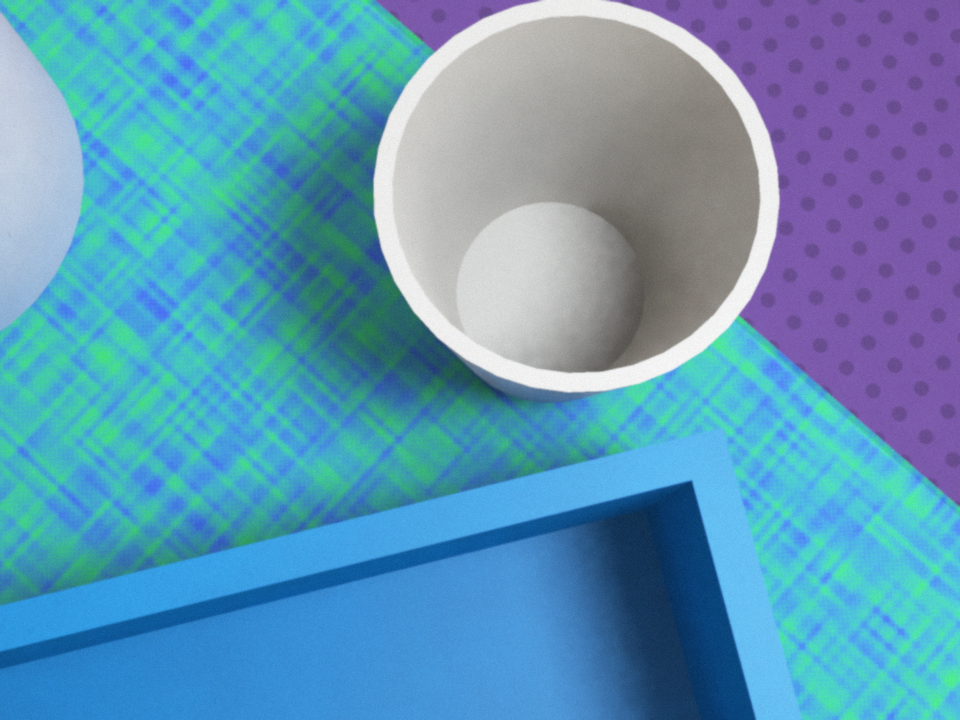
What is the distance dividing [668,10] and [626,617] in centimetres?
88.0

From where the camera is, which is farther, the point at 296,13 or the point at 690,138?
the point at 296,13

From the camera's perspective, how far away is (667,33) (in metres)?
0.27

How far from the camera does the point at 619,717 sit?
0.33 meters

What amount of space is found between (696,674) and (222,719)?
9.8 centimetres

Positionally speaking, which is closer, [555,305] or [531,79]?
[531,79]

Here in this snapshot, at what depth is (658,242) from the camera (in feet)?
1.08

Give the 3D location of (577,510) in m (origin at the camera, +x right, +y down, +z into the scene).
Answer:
(0.017, 0.026, 0.274)

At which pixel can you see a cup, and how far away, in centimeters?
(575, 197), 34.4 centimeters

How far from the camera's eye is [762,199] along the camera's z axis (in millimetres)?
262

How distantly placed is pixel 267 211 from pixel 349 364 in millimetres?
39

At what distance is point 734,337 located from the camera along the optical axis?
348 mm

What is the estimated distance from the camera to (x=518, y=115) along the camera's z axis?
0.30 meters

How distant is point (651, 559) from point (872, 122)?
86.7 centimetres

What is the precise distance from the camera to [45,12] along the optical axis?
14.11 inches

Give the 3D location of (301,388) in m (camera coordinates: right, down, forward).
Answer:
(-0.038, 0.006, 0.345)

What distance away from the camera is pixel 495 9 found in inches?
45.41
